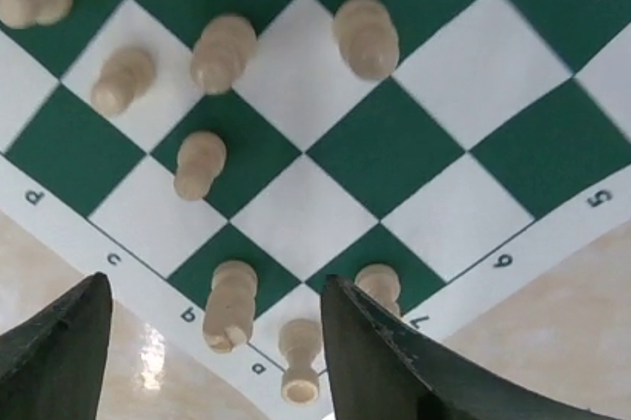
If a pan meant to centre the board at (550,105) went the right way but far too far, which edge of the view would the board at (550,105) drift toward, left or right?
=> Left
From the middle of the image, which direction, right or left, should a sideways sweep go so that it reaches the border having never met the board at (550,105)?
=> Left
